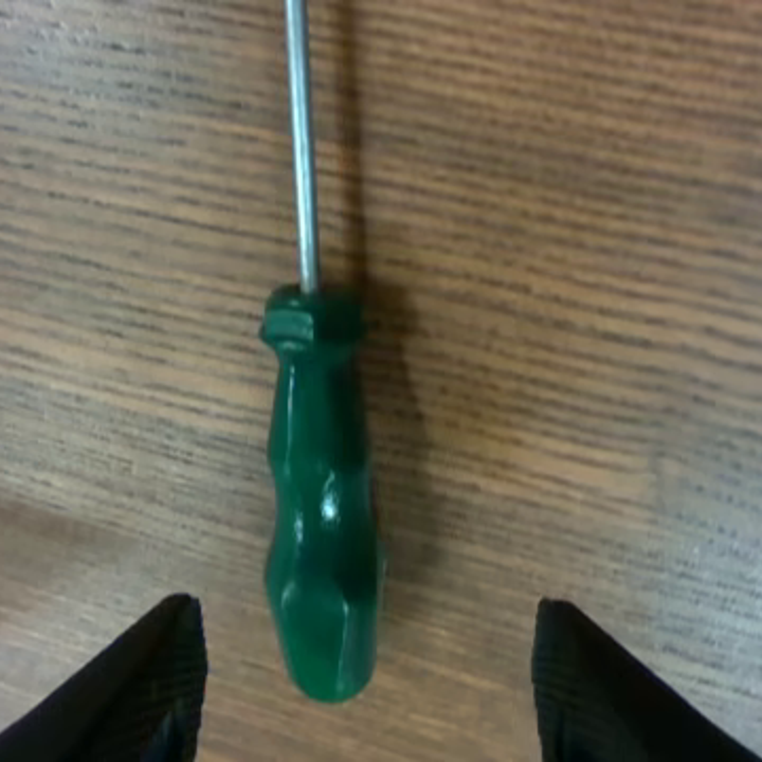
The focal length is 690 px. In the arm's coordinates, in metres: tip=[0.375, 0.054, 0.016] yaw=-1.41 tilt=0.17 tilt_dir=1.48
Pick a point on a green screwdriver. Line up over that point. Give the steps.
Green screwdriver: pixel (327, 557)
Spot straight below the gripper: (387, 558)
Gap right in the picture ≈ -0.009 m
Gap up in the picture ≈ 0.002 m
Picture right, in the arm's axes = (cos(yaw), sin(yaw)) = (cos(-1.41), sin(-1.41)) = (0.160, -0.987)
Picture up, in the arm's axes = (-sin(yaw), cos(yaw)) = (0.987, 0.160)
Move = gap right × picture right + gap up × picture up = -0.009 × (0.160, -0.987) + 0.002 × (0.987, 0.160) = (0.001, 0.009) m
Goal = tip + move = (0.375, 0.054) + (0.001, 0.009) = (0.376, 0.063) m
Length of the move = √(0.001² + 0.009²) = 0.009 m
Lined up already (within 0.02 m)? 0.009 < 0.02, so yes
